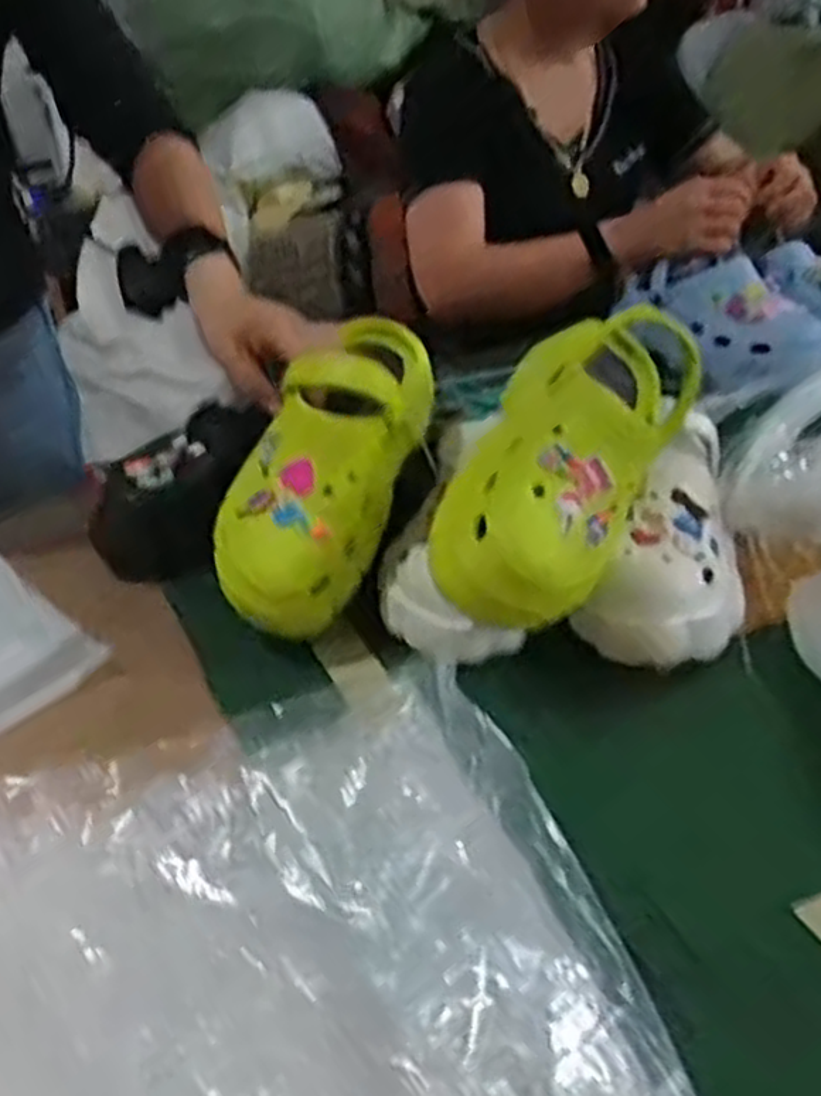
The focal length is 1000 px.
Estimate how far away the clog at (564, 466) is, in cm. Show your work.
Endpoints: (659, 309), (470, 620)
True size ~ 25.3 cm
Size in pixels = sqrt((659 - 470)**2 + (620 - 309)**2) = 364 px
Distance from the camera = focal length * true size / size in pixels = 1000 * 25.3 / 364 = 69.5 cm
